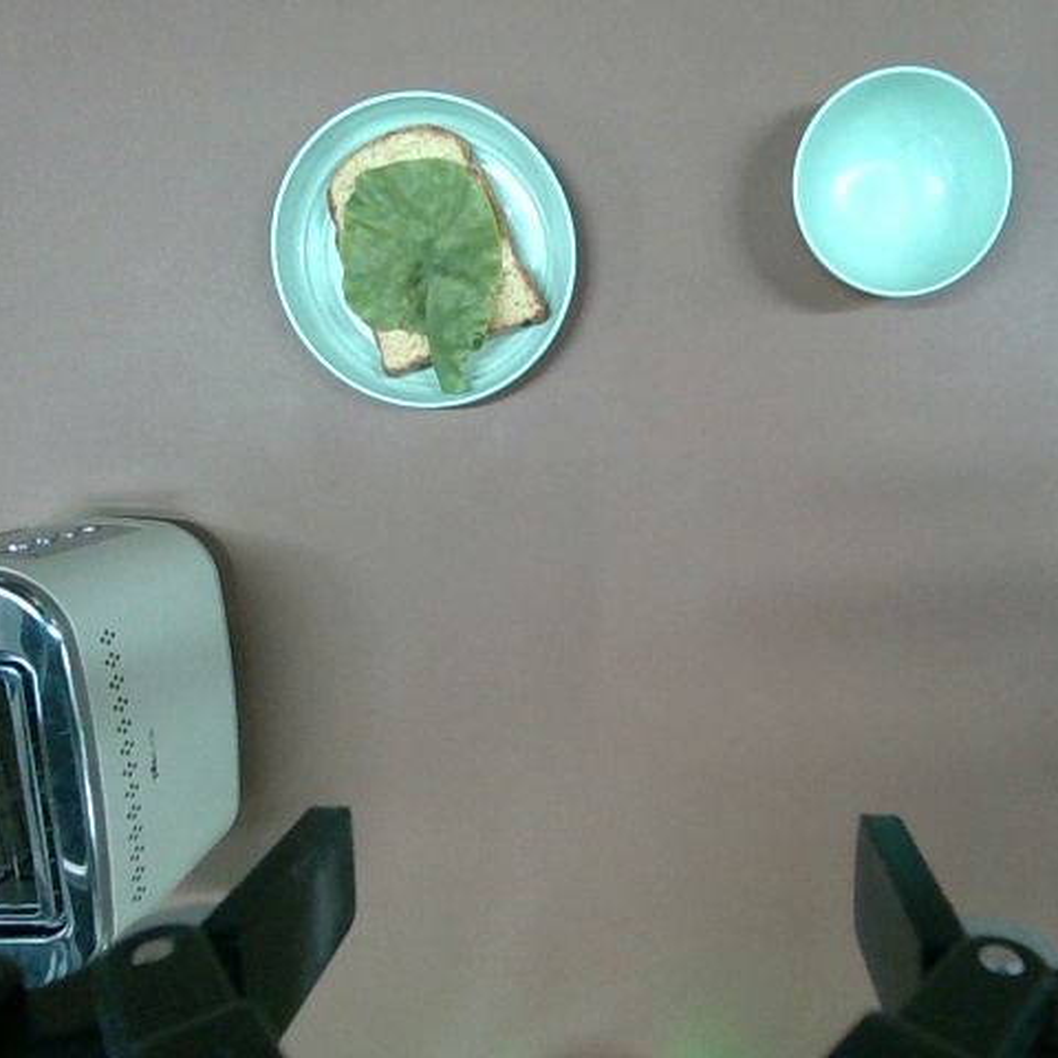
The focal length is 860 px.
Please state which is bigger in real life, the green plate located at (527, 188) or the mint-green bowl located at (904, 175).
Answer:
The green plate.
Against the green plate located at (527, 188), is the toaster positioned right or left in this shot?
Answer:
Left.
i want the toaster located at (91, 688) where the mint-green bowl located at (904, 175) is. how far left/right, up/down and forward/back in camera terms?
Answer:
Right by 18.5 inches, up by 12.6 inches, forward by 4.0 inches.
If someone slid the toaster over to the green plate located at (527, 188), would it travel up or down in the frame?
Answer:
Up.
